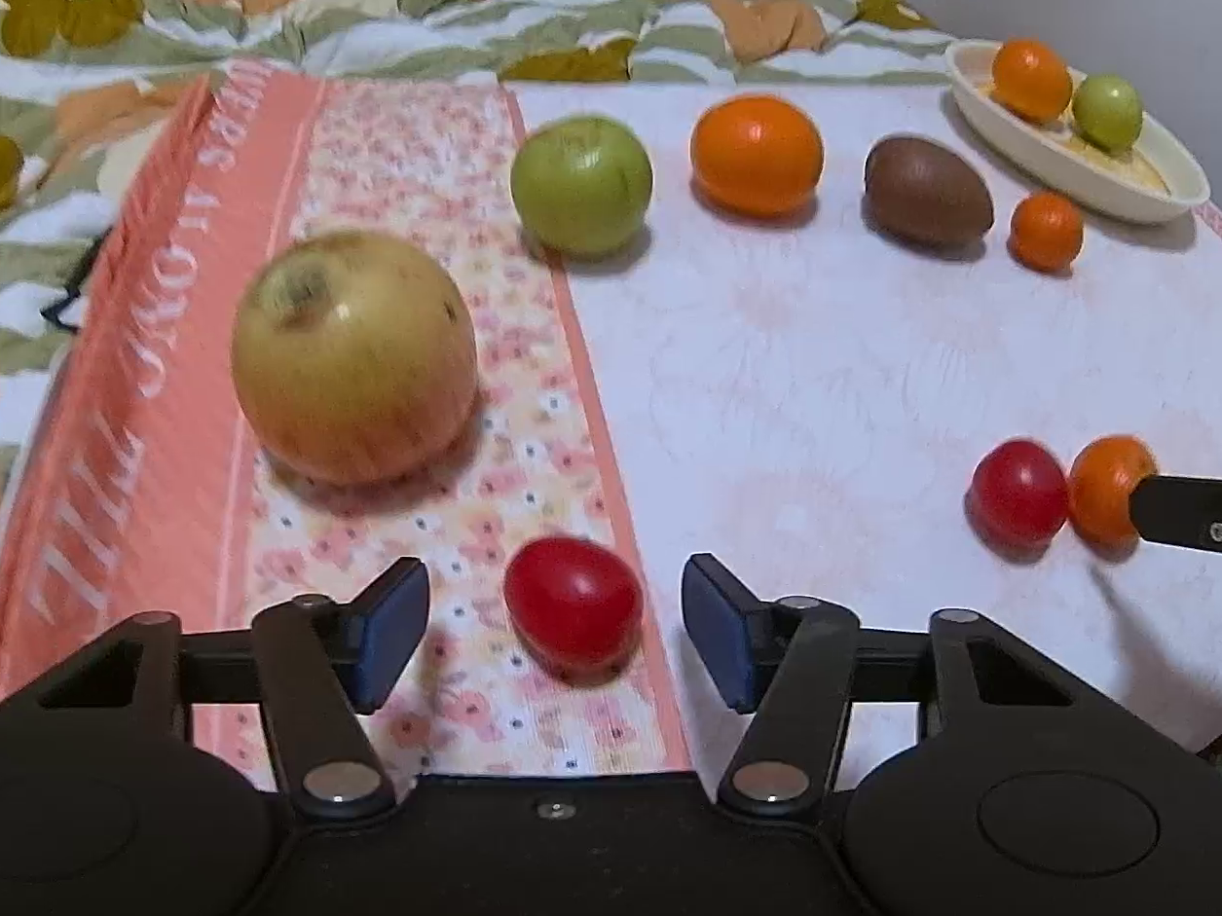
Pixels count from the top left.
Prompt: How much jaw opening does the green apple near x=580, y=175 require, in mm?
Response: 51 millimeters.

